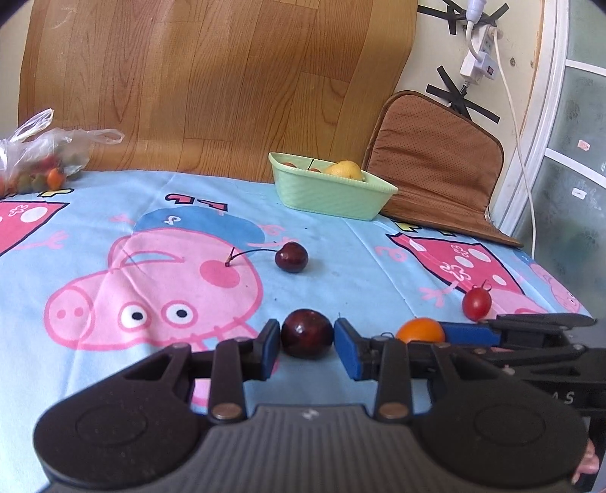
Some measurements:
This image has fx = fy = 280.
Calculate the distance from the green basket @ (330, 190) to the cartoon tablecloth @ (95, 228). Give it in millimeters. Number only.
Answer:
269
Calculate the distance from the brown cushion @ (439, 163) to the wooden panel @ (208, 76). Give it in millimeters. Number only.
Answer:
471
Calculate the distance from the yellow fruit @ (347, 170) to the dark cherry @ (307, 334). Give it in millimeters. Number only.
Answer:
338
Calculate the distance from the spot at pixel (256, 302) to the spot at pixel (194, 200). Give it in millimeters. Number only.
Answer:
184
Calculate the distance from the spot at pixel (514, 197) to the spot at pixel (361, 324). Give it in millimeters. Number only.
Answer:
665
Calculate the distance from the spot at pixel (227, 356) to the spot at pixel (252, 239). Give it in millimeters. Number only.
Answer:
181
